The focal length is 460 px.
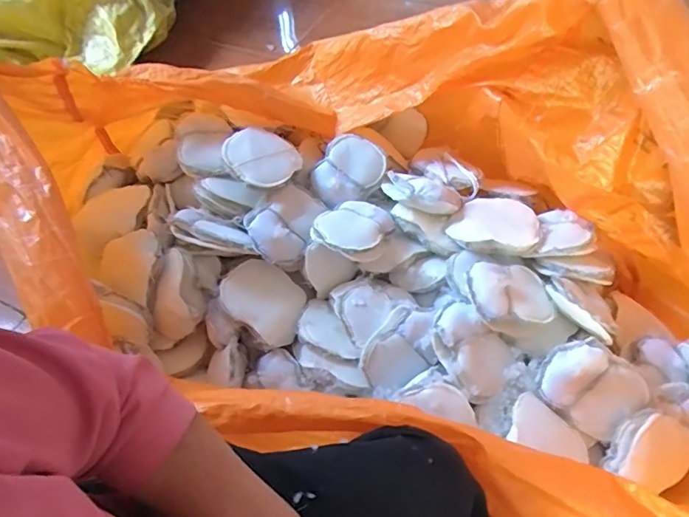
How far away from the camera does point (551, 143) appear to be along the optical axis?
0.833 metres

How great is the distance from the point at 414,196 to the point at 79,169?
715mm

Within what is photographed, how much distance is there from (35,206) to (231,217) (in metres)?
0.338

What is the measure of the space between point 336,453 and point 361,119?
78.2 centimetres

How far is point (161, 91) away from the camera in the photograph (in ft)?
3.011

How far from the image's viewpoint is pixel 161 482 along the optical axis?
0.350 m

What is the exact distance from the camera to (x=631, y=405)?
77.4 centimetres

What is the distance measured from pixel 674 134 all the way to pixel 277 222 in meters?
0.642

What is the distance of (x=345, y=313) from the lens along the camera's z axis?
2.891 feet

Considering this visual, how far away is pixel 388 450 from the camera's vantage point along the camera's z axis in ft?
1.489

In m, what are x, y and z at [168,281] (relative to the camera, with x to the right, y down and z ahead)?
(-0.327, 0.042, 0.858)

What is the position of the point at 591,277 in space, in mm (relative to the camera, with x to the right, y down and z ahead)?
(472, 36, 884)

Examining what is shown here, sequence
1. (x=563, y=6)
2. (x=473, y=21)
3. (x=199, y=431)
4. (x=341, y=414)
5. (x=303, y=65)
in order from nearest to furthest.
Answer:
(x=199, y=431) < (x=341, y=414) < (x=563, y=6) < (x=473, y=21) < (x=303, y=65)

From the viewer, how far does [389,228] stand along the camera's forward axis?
903mm

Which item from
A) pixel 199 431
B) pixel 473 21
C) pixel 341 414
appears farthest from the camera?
pixel 473 21

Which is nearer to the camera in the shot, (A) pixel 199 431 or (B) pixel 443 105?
(A) pixel 199 431

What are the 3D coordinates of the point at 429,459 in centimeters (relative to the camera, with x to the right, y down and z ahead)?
(8.1, 19.0, 43.8)

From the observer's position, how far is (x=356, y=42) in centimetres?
102.1

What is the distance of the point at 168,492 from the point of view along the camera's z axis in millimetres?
351

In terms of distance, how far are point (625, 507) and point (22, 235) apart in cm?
89.3

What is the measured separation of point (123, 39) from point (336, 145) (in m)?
0.812

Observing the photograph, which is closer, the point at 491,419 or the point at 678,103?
the point at 678,103

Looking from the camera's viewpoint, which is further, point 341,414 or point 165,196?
point 165,196
